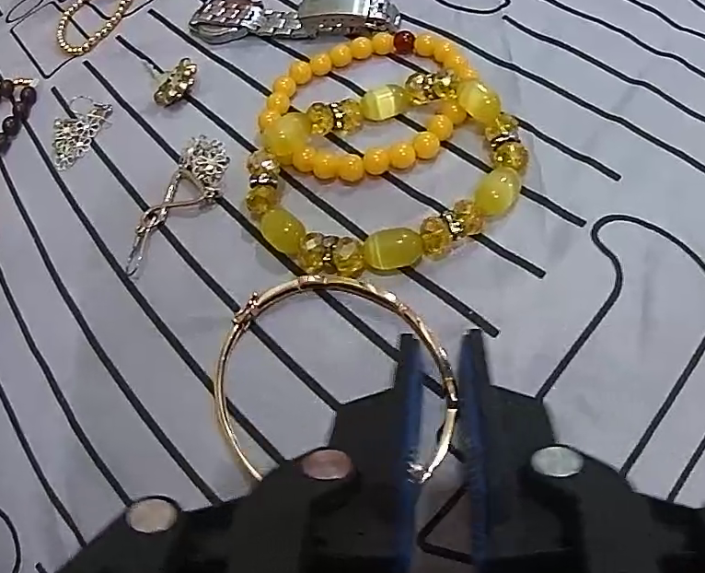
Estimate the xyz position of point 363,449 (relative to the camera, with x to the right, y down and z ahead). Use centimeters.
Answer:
(0.1, 2.6, 9.0)

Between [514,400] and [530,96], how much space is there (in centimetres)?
10.3

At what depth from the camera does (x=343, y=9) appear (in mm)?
180

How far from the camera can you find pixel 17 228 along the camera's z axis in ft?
0.59

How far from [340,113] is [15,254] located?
0.404 ft

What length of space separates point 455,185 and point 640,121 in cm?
6.0

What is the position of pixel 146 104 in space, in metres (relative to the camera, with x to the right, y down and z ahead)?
(-0.078, -0.064, 0.195)

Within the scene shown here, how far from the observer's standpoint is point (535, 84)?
0.531ft

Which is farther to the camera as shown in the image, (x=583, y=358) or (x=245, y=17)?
(x=245, y=17)

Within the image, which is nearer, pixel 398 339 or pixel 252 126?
pixel 398 339

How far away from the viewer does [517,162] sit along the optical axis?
0.15m

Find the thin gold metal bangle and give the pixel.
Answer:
(256,331)

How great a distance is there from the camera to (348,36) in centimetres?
19.1

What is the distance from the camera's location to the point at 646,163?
0.14m

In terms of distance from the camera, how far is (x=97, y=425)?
0.14 m

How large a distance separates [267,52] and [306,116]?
2.05 inches

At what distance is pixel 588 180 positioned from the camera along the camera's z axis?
143 millimetres

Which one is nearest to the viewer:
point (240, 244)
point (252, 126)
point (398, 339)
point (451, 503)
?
point (451, 503)
